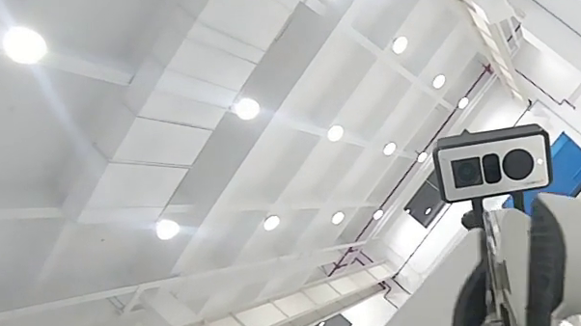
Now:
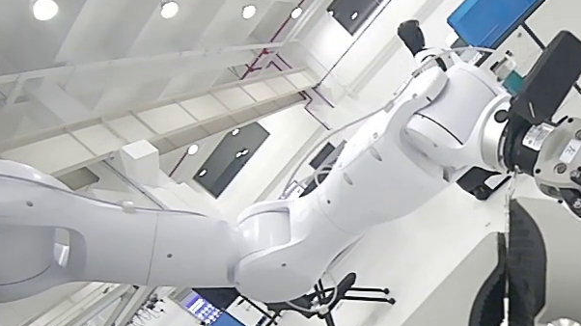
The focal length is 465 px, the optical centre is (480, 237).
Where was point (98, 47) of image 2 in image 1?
[208, 258]
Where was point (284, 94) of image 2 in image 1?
[365, 285]
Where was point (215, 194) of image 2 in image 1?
out of view
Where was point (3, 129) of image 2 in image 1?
out of view
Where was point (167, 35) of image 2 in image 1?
[268, 243]
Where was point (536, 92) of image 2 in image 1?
hidden
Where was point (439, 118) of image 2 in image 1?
hidden
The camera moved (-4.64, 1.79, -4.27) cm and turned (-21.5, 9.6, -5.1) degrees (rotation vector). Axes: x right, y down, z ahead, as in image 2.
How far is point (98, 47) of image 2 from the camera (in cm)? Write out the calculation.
Same point in image 1: (208, 258)
Lens distortion: too large to triangulate
Depth by eye ≈ 412.5 cm
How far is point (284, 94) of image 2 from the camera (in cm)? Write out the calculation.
Same point in image 1: (365, 285)
Lens distortion: small
With the camera's turn undone = (365, 285) rotated by (21.5, -9.6, 5.1) degrees = (275, 89)
Parallax in x = 275 − 284 = -9 px, too small to triangulate
Depth by eye ≈ 609.5 cm
